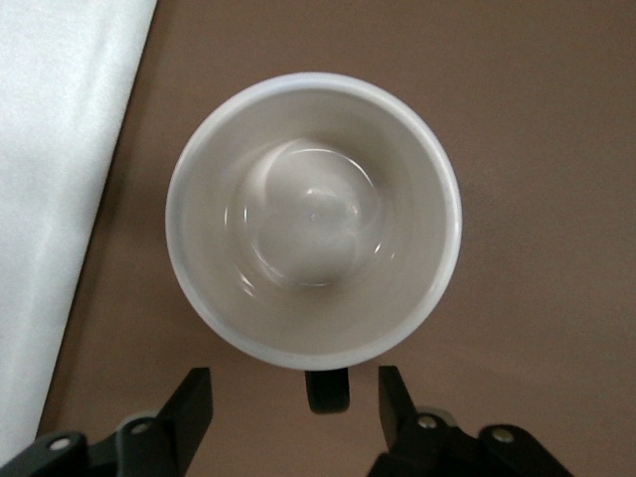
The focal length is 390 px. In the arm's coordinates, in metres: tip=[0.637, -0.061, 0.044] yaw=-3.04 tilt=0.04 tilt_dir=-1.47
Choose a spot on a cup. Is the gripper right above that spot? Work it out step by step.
Cup: at (314, 209)
Where the gripper would land: (300, 340)
Gap right in the picture: about 0.009 m
Gap up in the picture: about 0.072 m
Picture right, in the arm's axes = (cos(yaw), sin(yaw)) = (cos(-3.04), sin(-3.04)) = (-0.995, -0.101)
Picture up, in the arm's axes = (-sin(yaw), cos(yaw)) = (0.101, -0.995)
Move = gap right * picture right + gap up * picture up = 0.009 * (-0.995, -0.101) + 0.072 * (0.101, -0.995) = (-0.002, -0.073) m
New position = tip + move = (0.637, -0.061) + (-0.002, -0.073) = (0.635, -0.134) m
Distance to move = sqrt((-0.002)^2 + (-0.073)^2) = 0.073 m
Lined up (within 0.02 m)? 0.073 >= 0.02, so no
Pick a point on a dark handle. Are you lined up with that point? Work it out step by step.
Dark handle: at (328, 387)
Where the gripper would land: (300, 340)
Gap right in the picture: about 0.016 m
Gap up in the picture: about -0.021 m
Picture right, in the arm's axes = (cos(yaw), sin(yaw)) = (cos(-3.04), sin(-3.04)) = (-0.995, -0.101)
Picture up, in the arm's axes = (-sin(yaw), cos(yaw)) = (0.101, -0.995)
Move = gap right * picture right + gap up * picture up = 0.016 * (-0.995, -0.101) + (-0.021) * (0.101, -0.995) = (-0.018, 0.019) m
New position = tip + move = (0.637, -0.061) + (-0.018, 0.019) = (0.619, -0.042) m
Distance to move = sqrt((-0.018)^2 + 0.019^2) = 0.026 m
Lined up (within 0.02 m)? 0.026 >= 0.02, so no
